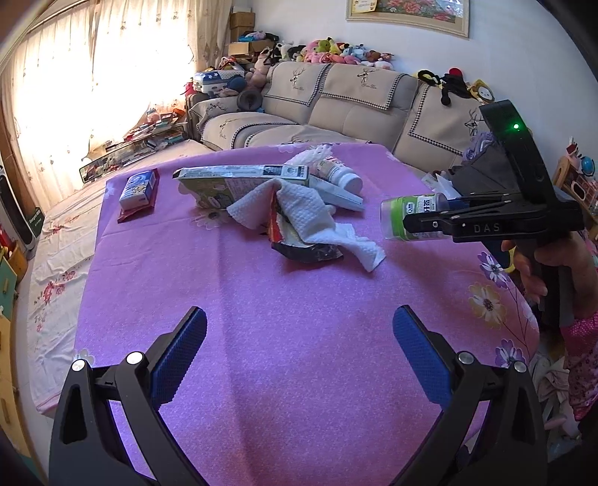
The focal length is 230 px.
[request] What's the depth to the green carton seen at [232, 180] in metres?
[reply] 0.242 meters from the camera.
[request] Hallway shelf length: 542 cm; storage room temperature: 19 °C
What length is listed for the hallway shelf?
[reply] 542 cm
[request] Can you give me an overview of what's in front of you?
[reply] I'm facing a table covered with a purple floral cloth, with a carton, some packets and a crumpled white cloth or paper towel towards its far side. On the right, a person's hand holds a black gripper device that has hold of a container with a green label. Behind the table are a light-coloured sofa with soft toys along the top and a bright curtained window.
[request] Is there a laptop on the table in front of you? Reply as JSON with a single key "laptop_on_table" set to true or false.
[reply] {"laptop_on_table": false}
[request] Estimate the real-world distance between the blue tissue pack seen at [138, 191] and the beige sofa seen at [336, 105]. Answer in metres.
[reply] 1.513 meters
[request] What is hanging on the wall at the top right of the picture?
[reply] A framed floral picture
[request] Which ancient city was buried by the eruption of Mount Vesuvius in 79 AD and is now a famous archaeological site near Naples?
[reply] Pompeii was buried by the eruption of Mount Vesuvius in 79 AD.
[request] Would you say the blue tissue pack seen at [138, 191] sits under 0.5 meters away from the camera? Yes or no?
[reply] yes
